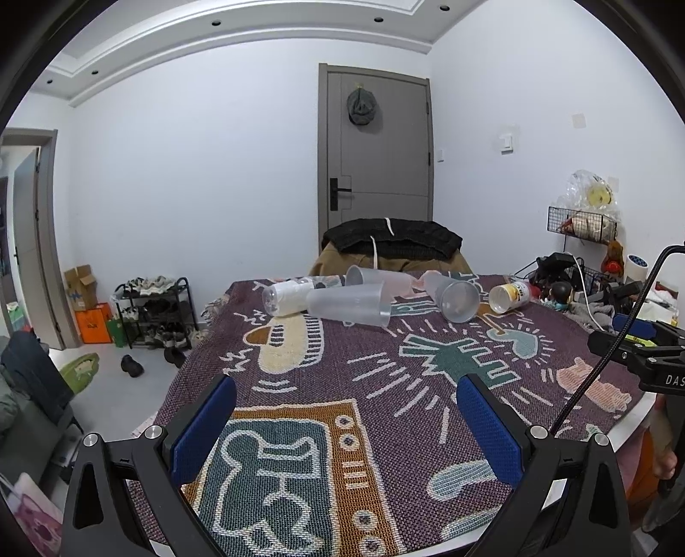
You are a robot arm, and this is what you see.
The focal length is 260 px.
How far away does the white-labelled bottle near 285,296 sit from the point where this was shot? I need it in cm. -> 51.0 cm from the camera.
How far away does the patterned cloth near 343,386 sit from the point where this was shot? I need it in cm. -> 33.1 cm from the camera.
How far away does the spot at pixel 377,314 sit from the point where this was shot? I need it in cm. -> 44.9 cm from the camera.
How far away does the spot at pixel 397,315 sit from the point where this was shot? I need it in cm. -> 53.4 cm from the camera.
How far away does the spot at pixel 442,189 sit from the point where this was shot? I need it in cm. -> 173.6 cm from the camera.
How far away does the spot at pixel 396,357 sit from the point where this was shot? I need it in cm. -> 39.4 cm from the camera.
